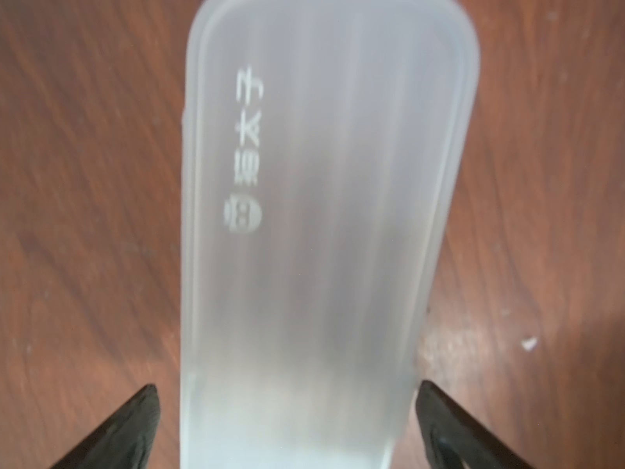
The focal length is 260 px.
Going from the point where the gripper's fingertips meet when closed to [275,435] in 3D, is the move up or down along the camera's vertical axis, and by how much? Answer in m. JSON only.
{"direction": "down", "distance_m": 0.027}

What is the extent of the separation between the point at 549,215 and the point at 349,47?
0.081 meters

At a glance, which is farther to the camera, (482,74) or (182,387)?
(182,387)

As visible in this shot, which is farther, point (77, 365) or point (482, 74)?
point (77, 365)

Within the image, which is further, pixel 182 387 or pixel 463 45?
pixel 182 387

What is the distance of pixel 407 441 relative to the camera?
0.107m

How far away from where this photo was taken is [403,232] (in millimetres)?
93

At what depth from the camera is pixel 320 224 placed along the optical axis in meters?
0.093

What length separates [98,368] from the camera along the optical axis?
106 millimetres

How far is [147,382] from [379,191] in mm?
120

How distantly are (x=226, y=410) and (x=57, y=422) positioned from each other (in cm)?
8.7

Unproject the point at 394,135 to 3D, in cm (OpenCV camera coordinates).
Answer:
(2.6, -2.9, 8.7)

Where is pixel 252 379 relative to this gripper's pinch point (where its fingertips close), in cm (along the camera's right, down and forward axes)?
(-1.6, 0.2, 1.1)

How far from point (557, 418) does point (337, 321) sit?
0.088 m

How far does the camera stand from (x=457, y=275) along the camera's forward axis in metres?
0.095

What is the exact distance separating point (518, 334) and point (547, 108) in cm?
6.9

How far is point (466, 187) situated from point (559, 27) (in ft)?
0.151

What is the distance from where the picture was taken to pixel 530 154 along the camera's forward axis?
0.292ft

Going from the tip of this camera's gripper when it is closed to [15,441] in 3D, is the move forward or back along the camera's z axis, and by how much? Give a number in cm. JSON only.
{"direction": "forward", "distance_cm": 2.3}

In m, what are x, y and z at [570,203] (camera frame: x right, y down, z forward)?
(0.081, -0.009, 0.091)

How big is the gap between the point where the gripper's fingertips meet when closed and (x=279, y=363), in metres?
0.012

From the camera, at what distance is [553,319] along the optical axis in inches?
3.83

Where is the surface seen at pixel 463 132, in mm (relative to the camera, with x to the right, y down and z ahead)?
(46, -30, 87)

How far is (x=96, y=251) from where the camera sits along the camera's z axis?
0.097 m

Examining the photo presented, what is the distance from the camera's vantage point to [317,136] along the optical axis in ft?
0.288
